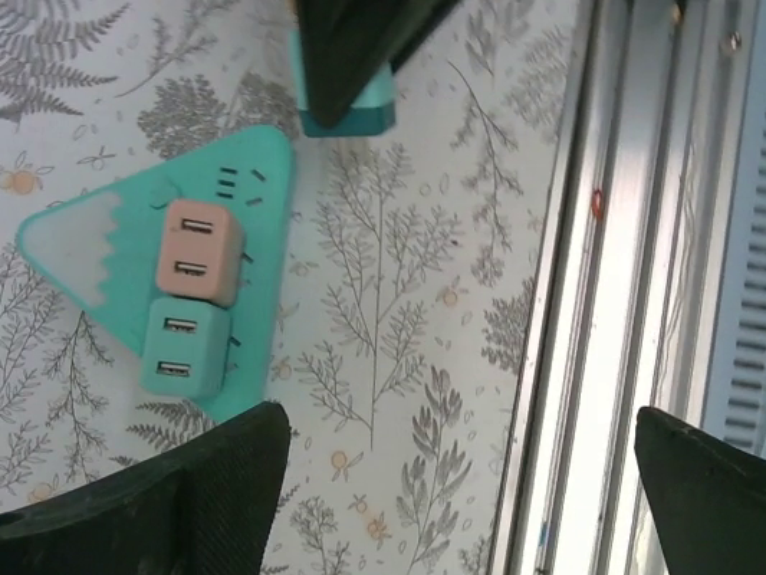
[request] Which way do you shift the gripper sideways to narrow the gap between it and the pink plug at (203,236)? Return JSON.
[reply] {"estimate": "left"}
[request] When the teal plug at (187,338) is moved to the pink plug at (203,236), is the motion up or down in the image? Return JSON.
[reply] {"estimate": "up"}
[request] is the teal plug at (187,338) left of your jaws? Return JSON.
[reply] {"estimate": true}
